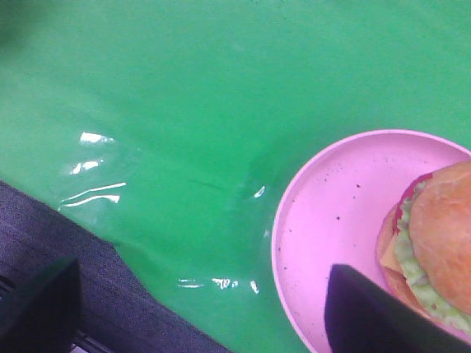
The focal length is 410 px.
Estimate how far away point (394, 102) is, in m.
0.39
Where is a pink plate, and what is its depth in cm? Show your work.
Pixel: (331, 214)
Endpoints: (290, 322), (404, 130)
Size in the image = √((404 − 290)² + (322 − 130)²) = 223 px
Actual size ≈ 18.1 cm
Depth = focal length × actual size ÷ size in the image = 410 × 18.1 ÷ 223 = 33.3 cm
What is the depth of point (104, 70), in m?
0.39
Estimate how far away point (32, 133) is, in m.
0.37
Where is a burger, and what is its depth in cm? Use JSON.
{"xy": [438, 247], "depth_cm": 26.5}
